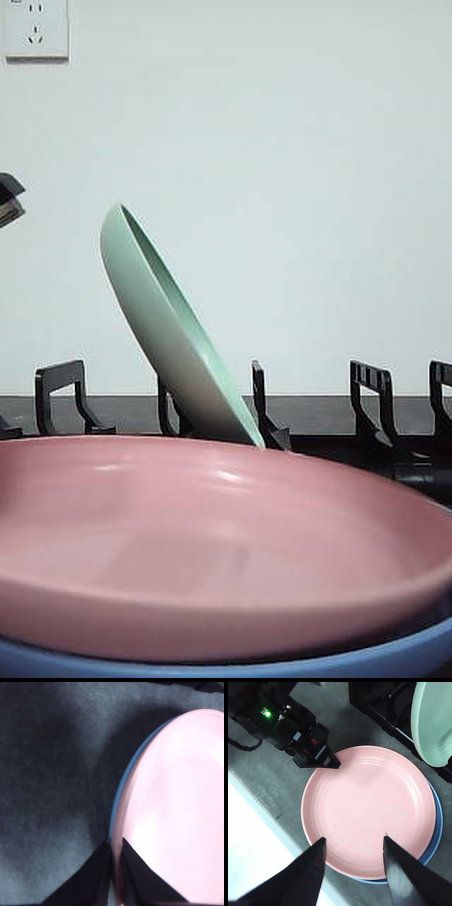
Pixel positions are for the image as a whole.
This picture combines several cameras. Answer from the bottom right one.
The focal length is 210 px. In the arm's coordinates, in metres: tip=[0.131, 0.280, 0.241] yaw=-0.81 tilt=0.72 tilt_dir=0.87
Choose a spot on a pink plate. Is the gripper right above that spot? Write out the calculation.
Pink plate: pixel (368, 810)
Where the gripper would land: (365, 859)
Error right in the image ≈ 0.005 m
Error up in the image ≈ 0.075 m
Image right, in the arm's axes = (cos(yaw), sin(yaw)) = (cos(-0.81), sin(-0.81)) = (0.689, -0.724)
Image up, in the arm's axes = (-sin(yaw), cos(yaw)) = (0.724, 0.689)
Move = error right · image right + error up · image up = 0.005 · (0.689, -0.724) + 0.075 · (0.724, 0.689) = (0.058, 0.048) m
Target = tip + move = (0.131, 0.280) + (0.058, 0.048) = (0.189, 0.328) m
Distance to move = √(0.058² + 0.048²) = 0.075 m
Lined up (within 0.02 m)? 0.075 ≥ 0.02, so no
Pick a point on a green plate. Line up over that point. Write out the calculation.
Green plate: pixel (450, 720)
Where the gripper would land: (365, 859)
Error right in the image ≈ 0.140 m
Error up in the image ≈ 0.215 m
Image right, in the arm's axes = (cos(yaw), sin(yaw)) = (cos(-0.81), sin(-0.81)) = (0.689, -0.724)
Image up, in the arm's axes = (-sin(yaw), cos(yaw)) = (0.724, 0.689)
Move = error right · image right + error up · image up = 0.140 · (0.689, -0.724) + 0.215 · (0.724, 0.689) = (0.252, 0.047) m
Target = tip + move = (0.131, 0.280) + (0.252, 0.047) = (0.383, 0.327) m
Distance to move = √(0.252² + 0.047²) = 0.256 m
Lined up before the move (within 0.02 m)? 0.256 ≥ 0.02, so no
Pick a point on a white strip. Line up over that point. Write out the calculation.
White strip: pixel (238, 836)
Where the gripper would land: (365, 859)
Error right in the image ≈ -0.205 m
Error up in the image ≈ 0.034 m
Image right, in the arm's axes = (cos(yaw), sin(yaw)) = (cos(-0.81), sin(-0.81)) = (0.689, -0.724)
Image up, in the arm's axes = (-sin(yaw), cos(yaw)) = (0.724, 0.689)
Move = error right · image right + error up · image up = -0.205 · (0.689, -0.724) + 0.034 · (0.724, 0.689) = (-0.117, 0.172) m
Target = tip + move = (0.131, 0.280) + (-0.117, 0.172) = (0.014, 0.452) m
Distance to move = √((-0.117)² + 0.172²) = 0.208 m
Lined up before the move (within 0.02 m)? 0.208 ≥ 0.02, so no
